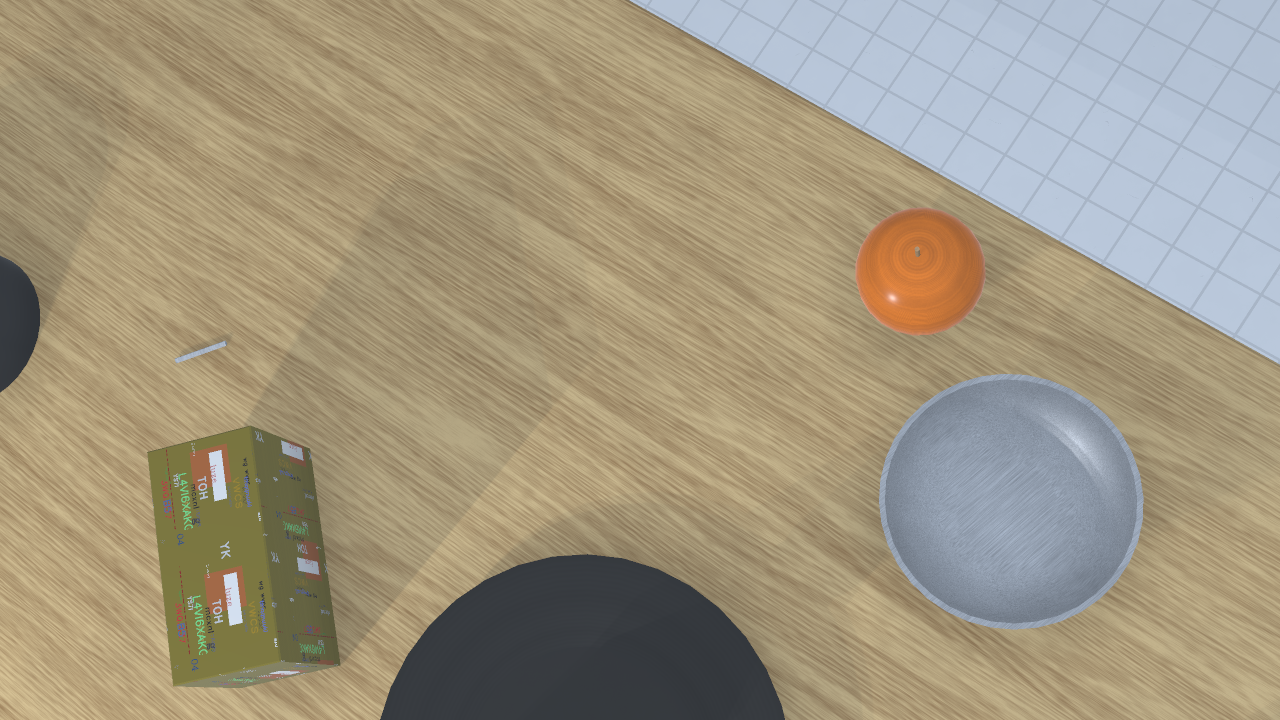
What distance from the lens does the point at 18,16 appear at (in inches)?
39.92

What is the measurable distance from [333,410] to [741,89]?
0.312 metres

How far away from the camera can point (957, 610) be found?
74.6 centimetres

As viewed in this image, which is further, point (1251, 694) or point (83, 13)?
point (83, 13)

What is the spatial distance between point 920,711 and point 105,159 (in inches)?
24.38

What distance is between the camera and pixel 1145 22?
1.789m

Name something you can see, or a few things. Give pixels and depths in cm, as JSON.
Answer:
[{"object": "box", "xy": [241, 560], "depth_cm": 80.4}]

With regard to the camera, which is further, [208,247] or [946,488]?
[208,247]

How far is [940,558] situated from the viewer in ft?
2.589

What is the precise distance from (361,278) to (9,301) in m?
0.223

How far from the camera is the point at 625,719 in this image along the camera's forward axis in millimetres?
814

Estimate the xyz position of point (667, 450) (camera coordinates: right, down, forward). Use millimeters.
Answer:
(16, 52, 847)

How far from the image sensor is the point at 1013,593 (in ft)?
2.548

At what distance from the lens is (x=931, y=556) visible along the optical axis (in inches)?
30.97

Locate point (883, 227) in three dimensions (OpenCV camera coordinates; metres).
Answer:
(0.130, -0.071, 0.793)

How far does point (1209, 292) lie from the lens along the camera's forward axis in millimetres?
1702

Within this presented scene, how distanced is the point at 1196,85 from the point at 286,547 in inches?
52.52

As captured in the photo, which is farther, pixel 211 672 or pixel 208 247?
pixel 208 247
